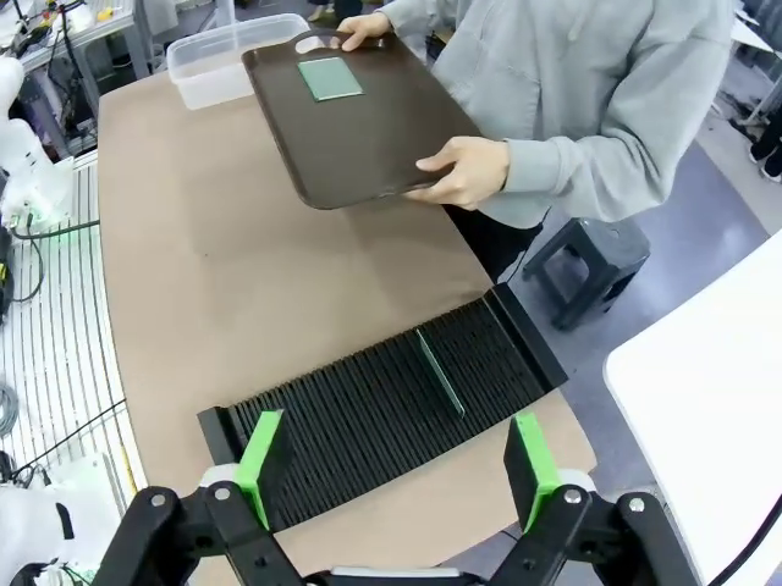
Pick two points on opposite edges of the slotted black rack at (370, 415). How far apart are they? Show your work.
Real size ≈ 17.5 cm
Edge pixels: (361, 352), (411, 469)
Size in pixels = √((411 − 361)² + (469 − 352)²) = 127 px
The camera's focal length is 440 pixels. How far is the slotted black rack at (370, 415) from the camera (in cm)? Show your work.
Distance = focal length × real size ÷ size in pixels = 440 × 17.5 ÷ 127 = 60.6 cm
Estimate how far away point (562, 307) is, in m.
1.713
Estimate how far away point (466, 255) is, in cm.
72.7
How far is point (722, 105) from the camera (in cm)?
283.5
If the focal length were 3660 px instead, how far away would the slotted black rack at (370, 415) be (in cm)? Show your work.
Distance = focal length × real size ÷ size in pixels = 3660 × 17.5 ÷ 127 = 504.3 cm
